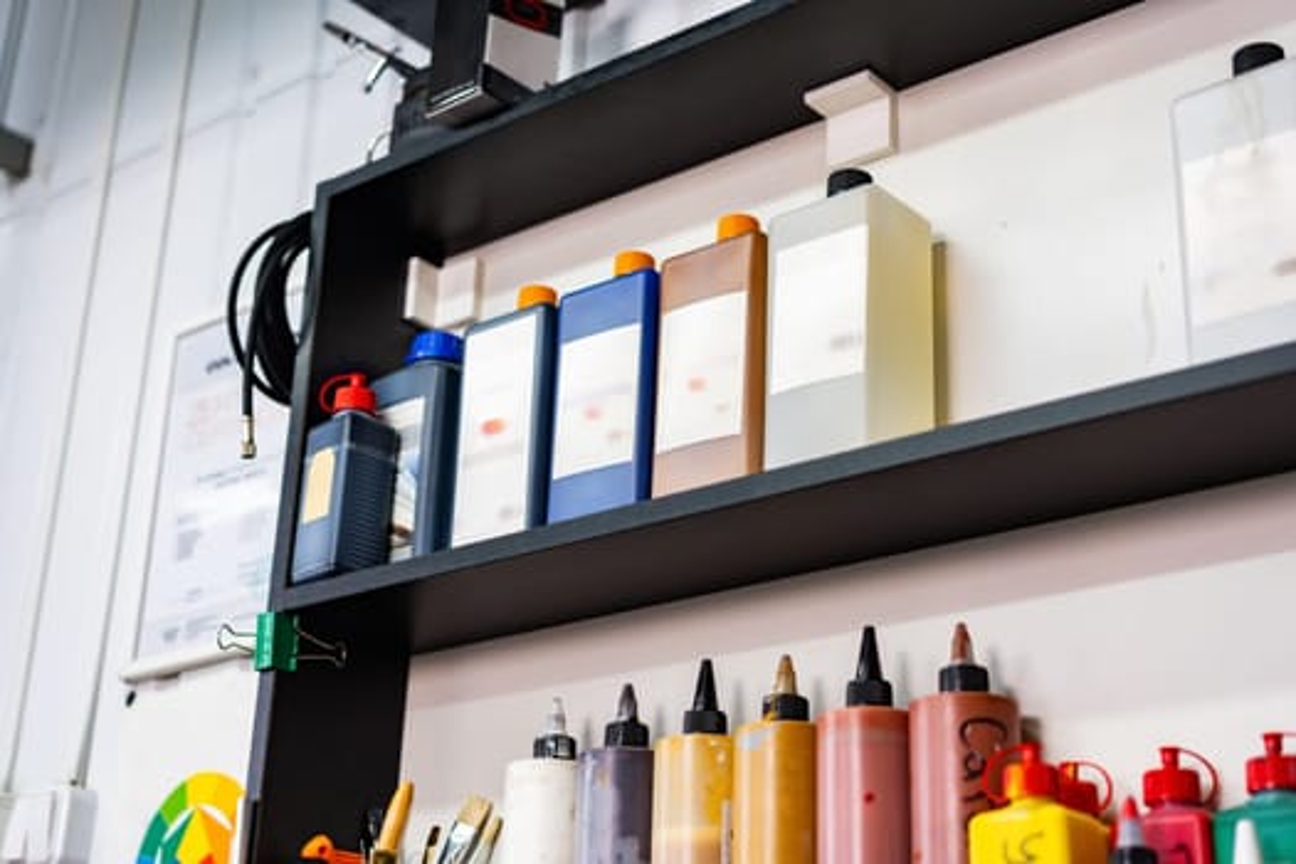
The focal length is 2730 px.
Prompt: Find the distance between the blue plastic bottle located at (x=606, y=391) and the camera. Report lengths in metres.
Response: Approximately 2.29 metres.

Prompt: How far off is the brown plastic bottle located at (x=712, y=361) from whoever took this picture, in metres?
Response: I'd say 2.22 metres.

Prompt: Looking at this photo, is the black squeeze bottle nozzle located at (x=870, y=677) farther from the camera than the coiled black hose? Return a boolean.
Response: false

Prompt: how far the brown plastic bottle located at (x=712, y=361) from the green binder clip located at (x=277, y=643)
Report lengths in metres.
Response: roughly 0.47 metres

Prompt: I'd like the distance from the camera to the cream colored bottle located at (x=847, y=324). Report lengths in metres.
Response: 2.12 metres or so.

